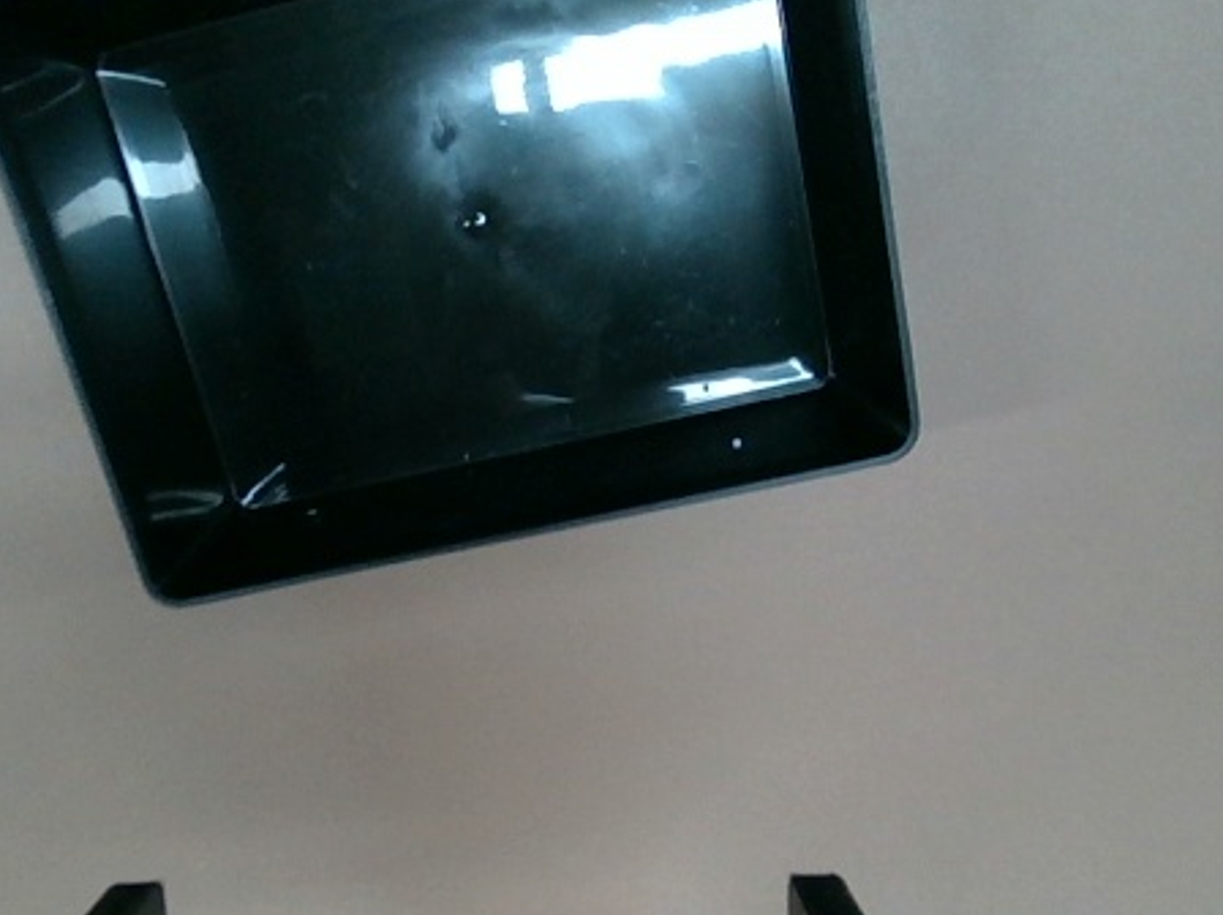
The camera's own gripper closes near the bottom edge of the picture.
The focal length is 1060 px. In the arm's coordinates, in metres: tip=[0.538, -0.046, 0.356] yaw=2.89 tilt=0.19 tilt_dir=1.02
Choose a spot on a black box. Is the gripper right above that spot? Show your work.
Black box: at (870, 265)
Going straight down, the gripper lands at: (561, 410)
Offset right in the image ~ 0.124 m
Offset up in the image ~ 0.074 m
Image right, in the arm's axes = (cos(yaw), sin(yaw)) = (cos(2.89), sin(2.89)) = (-0.969, 0.249)
Image up, in the arm's axes = (-sin(yaw), cos(yaw)) = (-0.249, -0.969)
Move = offset right * image right + offset up * image up = 0.124 * (-0.969, 0.249) + 0.074 * (-0.249, -0.969) = (-0.139, -0.041) m
Goal = tip + move = (0.538, -0.046) + (-0.139, -0.041) = (0.399, -0.087) m
Length of the move = sqrt((-0.139)**2 + (-0.041)**2) = 0.145 m
Lined up (within 0.02 m)? 0.145 >= 0.02, so no
